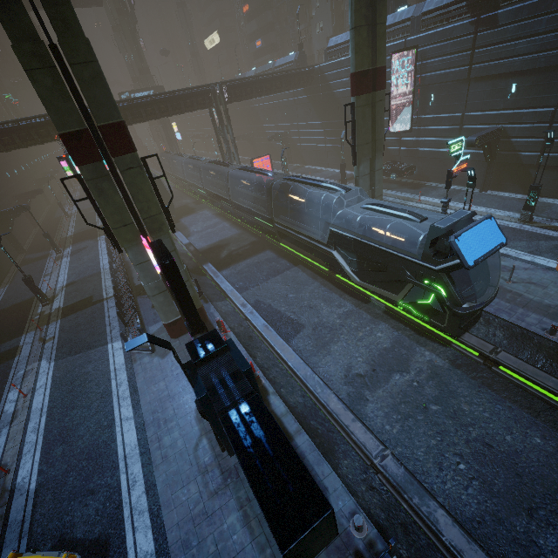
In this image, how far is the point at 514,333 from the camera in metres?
12.1

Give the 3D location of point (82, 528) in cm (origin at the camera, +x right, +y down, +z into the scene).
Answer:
(-612, 777, 868)

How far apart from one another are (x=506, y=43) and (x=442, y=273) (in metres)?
20.5

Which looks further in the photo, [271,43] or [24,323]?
[271,43]

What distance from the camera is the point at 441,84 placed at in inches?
931

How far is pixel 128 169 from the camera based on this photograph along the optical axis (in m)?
11.1

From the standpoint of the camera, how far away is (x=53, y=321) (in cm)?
1908

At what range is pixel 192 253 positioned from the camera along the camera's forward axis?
25.1m

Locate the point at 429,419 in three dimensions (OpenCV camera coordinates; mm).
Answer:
(5669, 5307, 10516)

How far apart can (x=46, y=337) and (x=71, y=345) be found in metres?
2.71

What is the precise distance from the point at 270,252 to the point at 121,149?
1463 centimetres

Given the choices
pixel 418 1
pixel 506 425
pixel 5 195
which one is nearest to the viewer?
pixel 506 425

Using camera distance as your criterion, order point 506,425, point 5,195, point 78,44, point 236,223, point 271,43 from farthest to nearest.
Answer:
point 271,43 → point 5,195 → point 236,223 → point 506,425 → point 78,44

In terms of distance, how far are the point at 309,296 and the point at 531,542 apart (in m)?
13.1

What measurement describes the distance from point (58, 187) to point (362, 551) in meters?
95.2

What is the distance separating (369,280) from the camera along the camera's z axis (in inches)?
579

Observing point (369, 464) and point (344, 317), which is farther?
point (344, 317)

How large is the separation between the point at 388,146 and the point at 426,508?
31.7 m

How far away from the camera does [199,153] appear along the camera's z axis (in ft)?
261

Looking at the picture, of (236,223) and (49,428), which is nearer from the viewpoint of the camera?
(49,428)

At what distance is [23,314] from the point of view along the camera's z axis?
20.7m

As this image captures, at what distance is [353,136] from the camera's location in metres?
16.5

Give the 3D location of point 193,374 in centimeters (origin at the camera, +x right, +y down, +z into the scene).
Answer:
(-263, 292, 855)
